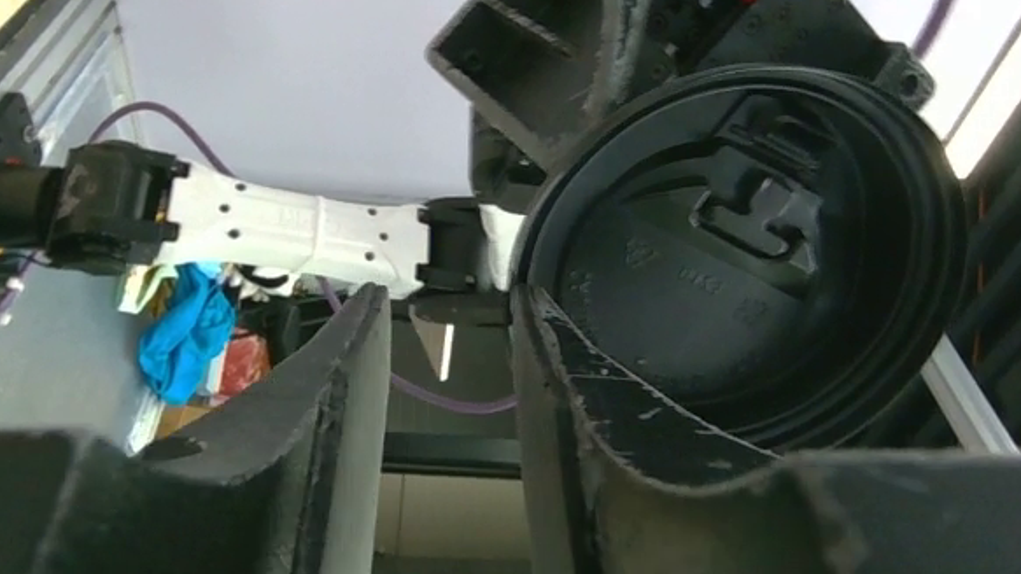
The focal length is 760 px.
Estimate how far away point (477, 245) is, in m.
0.603
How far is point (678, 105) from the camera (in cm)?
15.1
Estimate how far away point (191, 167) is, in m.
0.538
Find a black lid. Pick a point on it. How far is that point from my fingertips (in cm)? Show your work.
Where the fingertips would meet: pixel (446, 285), depth ≈ 14.9 cm
Black lid: pixel (746, 231), depth ≈ 16.3 cm
Ahead = object depth - fingertip depth = 16.3 - 14.9 = 1.4 cm
Right of the fingertips ≈ 6.5 cm
Down from the fingertips ≈ -1.0 cm
Straight-line distance = √(ahead² + right² + down²) = √(1.4² + 6.5² + (-1.0)²) = 6.7 cm
